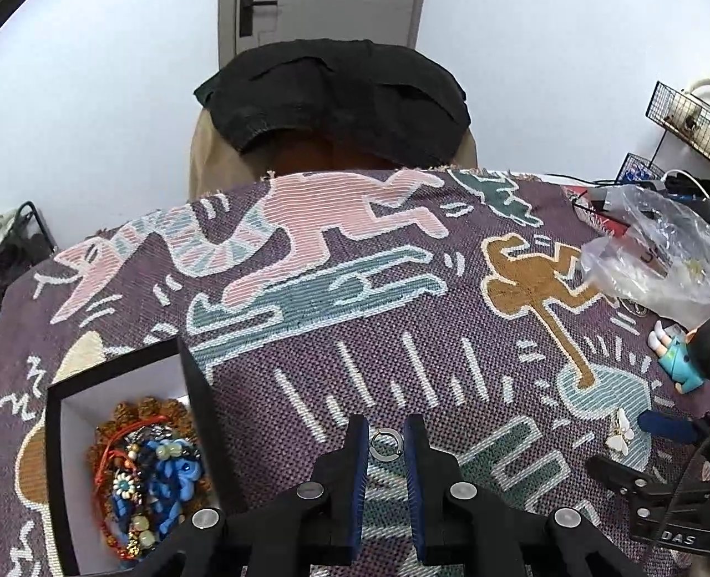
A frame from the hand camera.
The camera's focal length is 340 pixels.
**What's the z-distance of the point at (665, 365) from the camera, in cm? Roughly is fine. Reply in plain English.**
From the lens, the point at (665, 365) is about 23 cm away.

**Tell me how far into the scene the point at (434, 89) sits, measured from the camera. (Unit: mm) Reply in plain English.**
The camera sees the point at (434, 89) at a depth of 531 mm.

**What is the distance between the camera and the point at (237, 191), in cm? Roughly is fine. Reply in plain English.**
Looking through the camera, the point at (237, 191) is about 34 cm away.

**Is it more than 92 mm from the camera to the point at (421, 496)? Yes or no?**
No

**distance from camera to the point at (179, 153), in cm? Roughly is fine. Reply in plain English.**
Seen from the camera, the point at (179, 153) lies at a depth of 133 cm.

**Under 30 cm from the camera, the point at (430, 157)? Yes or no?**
No

